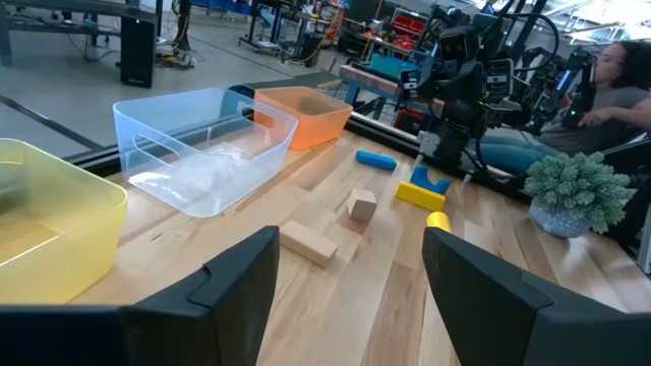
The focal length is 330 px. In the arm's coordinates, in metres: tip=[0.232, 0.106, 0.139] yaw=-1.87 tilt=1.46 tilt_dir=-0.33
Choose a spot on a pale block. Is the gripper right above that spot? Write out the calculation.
Pale block: at (312, 245)
Going straight down, the gripper lands: below the picture
Error right in the picture ~ 0.013 m
Error up in the picture ~ 0.184 m
Picture right, in the arm's axes = (cos(yaw), sin(yaw)) = (cos(-1.87), sin(-1.87)) = (-0.295, -0.956)
Picture up, in the arm's axes = (-sin(yaw), cos(yaw)) = (0.956, -0.295)
Move = error right * picture right + error up * picture up = 0.013 * (-0.295, -0.956) + 0.184 * (0.956, -0.295) = (0.172, -0.067) m
Target = tip + move = (0.232, 0.106) + (0.172, -0.067) = (0.404, 0.039) m
Length of the move = sqrt(0.172**2 + (-0.067)**2) = 0.185 m
Lined up (within 0.02 m)? 0.185 >= 0.02, so no
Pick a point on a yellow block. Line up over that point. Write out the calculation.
Yellow block: at (419, 196)
Going straight down, the gripper lands: below the picture
Error right in the picture ~ 0.180 m
Error up in the picture ~ 0.370 m
Picture right, in the arm's axes = (cos(yaw), sin(yaw)) = (cos(-1.87), sin(-1.87)) = (-0.295, -0.956)
Picture up, in the arm's axes = (-sin(yaw), cos(yaw)) = (0.956, -0.295)
Move = error right * picture right + error up * picture up = 0.180 * (-0.295, -0.956) + 0.370 * (0.956, -0.295) = (0.301, -0.281) m
Target = tip + move = (0.232, 0.106) + (0.301, -0.281) = (0.533, -0.175) m
Length of the move = sqrt(0.301**2 + (-0.281)**2) = 0.412 m
Already lined up (within 0.02 m)? 0.412 >= 0.02, so no
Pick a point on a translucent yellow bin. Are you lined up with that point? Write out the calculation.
Translucent yellow bin: at (62, 204)
Going straight down, the gripper lands: below the picture
Error right in the picture ~ -0.199 m
Error up in the picture ~ 0.139 m
Picture right, in the arm's axes = (cos(yaw), sin(yaw)) = (cos(-1.87), sin(-1.87)) = (-0.295, -0.956)
Picture up, in the arm's axes = (-sin(yaw), cos(yaw)) = (0.956, -0.295)
Move = error right * picture right + error up * picture up = -0.199 * (-0.295, -0.956) + 0.139 * (0.956, -0.295) = (0.192, 0.149) m
Target = tip + move = (0.232, 0.106) + (0.192, 0.149) = (0.424, 0.255) m
Length of the move = sqrt(0.192**2 + 0.149**2) = 0.243 m
Lined up (within 0.02 m)? 0.243 >= 0.02, so no
